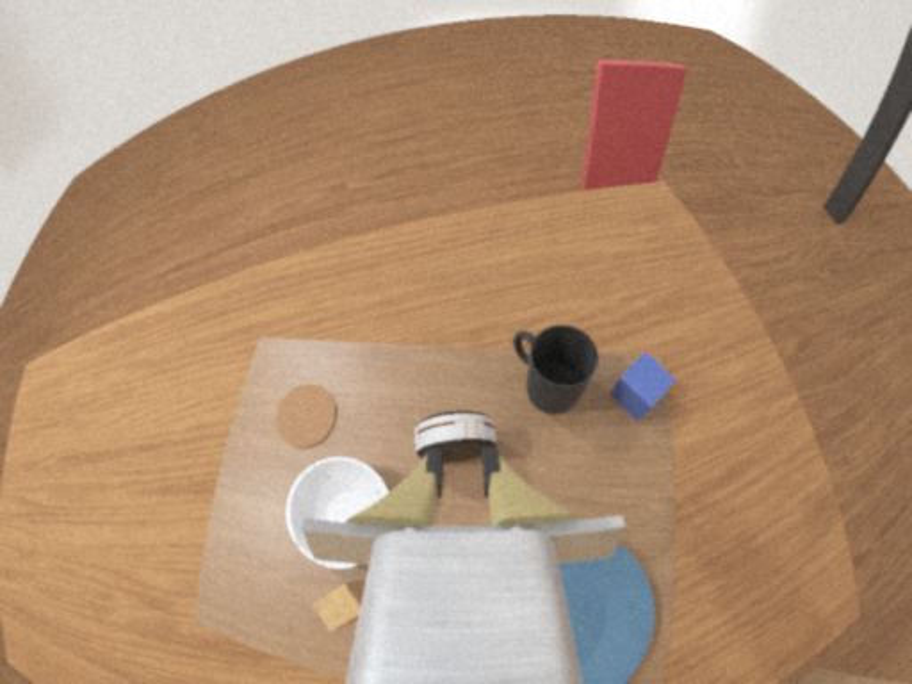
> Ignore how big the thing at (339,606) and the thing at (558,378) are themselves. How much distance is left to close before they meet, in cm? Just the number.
27.5
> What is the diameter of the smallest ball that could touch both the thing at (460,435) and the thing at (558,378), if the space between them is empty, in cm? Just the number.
5.7
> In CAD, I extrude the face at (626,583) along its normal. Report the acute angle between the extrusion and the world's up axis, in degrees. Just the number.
26
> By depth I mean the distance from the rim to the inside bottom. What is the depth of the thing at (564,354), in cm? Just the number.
8.4
